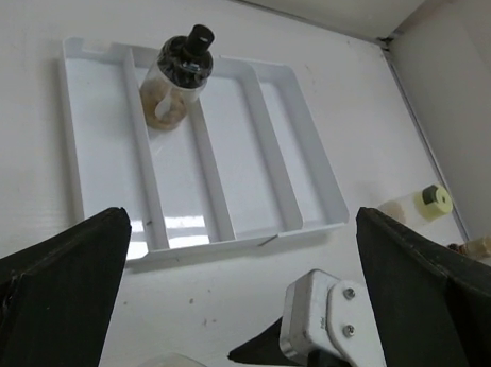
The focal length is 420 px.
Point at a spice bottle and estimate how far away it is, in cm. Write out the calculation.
Position in the image: (175, 80)
Edge pixels: (154, 63), (201, 90)
Size in the image = √((201 - 154)² + (90 - 63)²) = 54 px
Actual size ≈ 5.8 cm
Distance = focal length · actual size / size in the image = 420 · 5.8 / 54 = 45.1 cm
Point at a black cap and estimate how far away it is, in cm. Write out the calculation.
Position in the image: (202, 36)
Edge pixels: (190, 54), (207, 27)
Size in the image = √((207 - 190)² + (54 - 27)²) = 32 px
Actual size ≈ 3.3 cm
Distance = focal length · actual size / size in the image = 420 · 3.3 / 32 = 43.3 cm
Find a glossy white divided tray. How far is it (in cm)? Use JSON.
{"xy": [239, 177], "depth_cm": 55.3}
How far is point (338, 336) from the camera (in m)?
0.190
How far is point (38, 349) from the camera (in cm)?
8.9
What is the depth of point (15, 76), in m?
0.451
